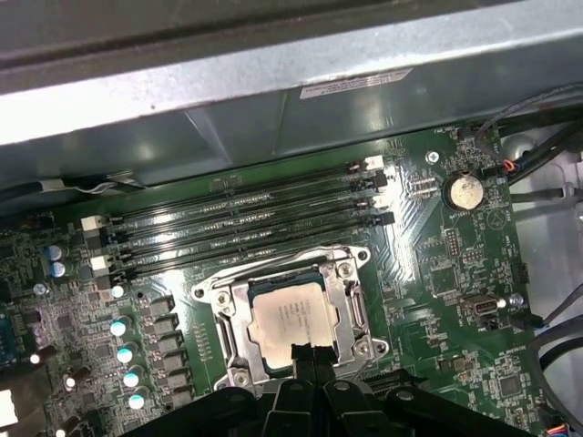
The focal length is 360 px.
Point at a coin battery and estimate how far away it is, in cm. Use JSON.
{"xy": [464, 191], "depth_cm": 20.7}
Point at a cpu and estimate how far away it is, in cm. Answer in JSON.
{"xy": [291, 317], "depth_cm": 20.1}
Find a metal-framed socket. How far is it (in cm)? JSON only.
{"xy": [220, 317], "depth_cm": 20.1}
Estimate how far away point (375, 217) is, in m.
0.199
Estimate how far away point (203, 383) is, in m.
0.206
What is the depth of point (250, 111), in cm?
10.1
